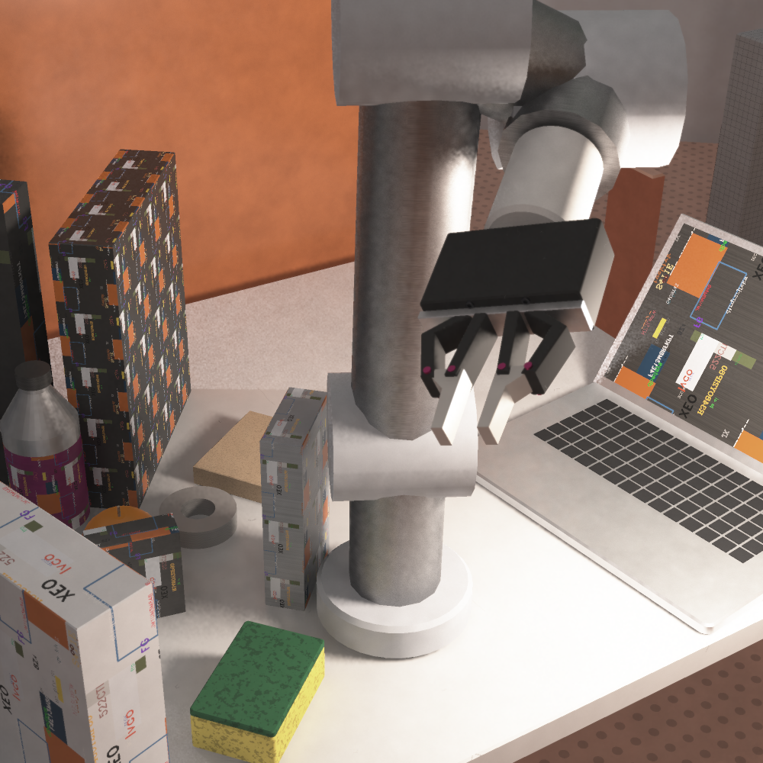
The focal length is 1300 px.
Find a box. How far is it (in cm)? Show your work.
Location: (294, 497)
Opposite edges: (291, 387), (298, 609)
Size in the image = √((298 − 291)² + (609 − 387)²) = 222 px
Physical size ≈ 19.1 cm
Depth = focal length × physical size ÷ size in the image = 1300 × 19.1 ÷ 222 = 111.8 cm
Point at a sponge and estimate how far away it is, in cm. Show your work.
Location: (258, 693)
Opposite edges: (224, 754), (289, 631)
Size in the image = √((289 − 224)² + (754 − 631)²) = 139 px
Physical size ≈ 11.1 cm
Depth = focal length × physical size ÷ size in the image = 1300 × 11.1 ÷ 139 = 103.8 cm
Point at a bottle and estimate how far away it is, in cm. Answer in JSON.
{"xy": [46, 447], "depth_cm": 112.2}
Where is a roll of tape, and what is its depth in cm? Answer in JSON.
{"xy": [202, 505], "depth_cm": 122.1}
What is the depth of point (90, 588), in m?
0.794
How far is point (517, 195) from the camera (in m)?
0.754
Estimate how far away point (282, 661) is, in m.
1.005
